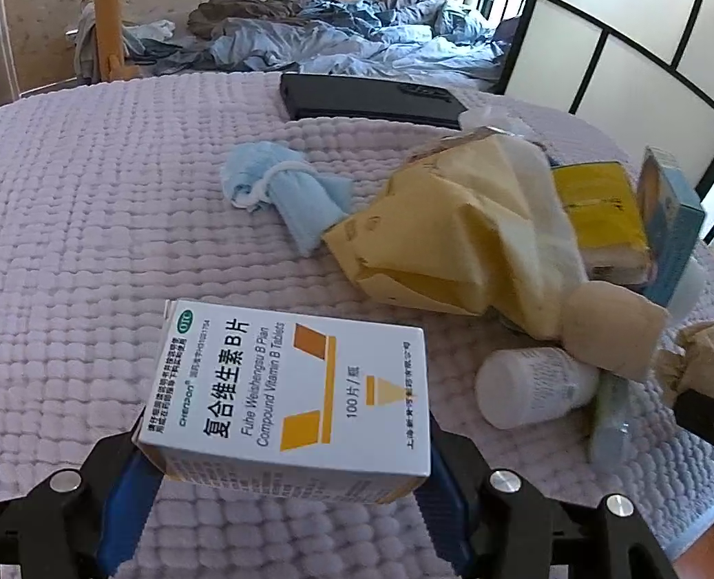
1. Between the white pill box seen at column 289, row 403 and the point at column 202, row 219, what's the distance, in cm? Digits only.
15.1
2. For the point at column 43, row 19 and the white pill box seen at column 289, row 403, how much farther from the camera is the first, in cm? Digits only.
143.6
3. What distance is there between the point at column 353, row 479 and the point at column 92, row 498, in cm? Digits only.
5.3
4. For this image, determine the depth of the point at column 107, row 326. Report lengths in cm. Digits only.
15.2
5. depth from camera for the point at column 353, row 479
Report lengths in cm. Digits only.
7.9
